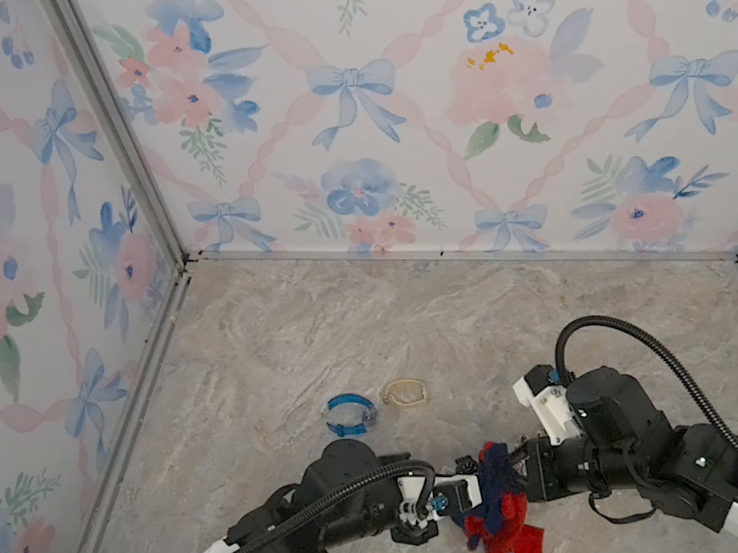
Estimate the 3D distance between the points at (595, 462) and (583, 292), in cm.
62.2
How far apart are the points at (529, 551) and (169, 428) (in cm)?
61.0
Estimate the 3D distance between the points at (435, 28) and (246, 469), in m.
0.747
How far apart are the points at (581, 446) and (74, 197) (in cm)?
83.2
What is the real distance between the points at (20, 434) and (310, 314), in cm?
49.7
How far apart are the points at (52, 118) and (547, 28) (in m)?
0.749
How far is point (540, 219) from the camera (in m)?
1.211
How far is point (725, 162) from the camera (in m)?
1.109
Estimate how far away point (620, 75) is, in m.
0.982
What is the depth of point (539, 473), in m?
0.633
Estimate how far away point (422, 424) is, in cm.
99.4
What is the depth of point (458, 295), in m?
1.176
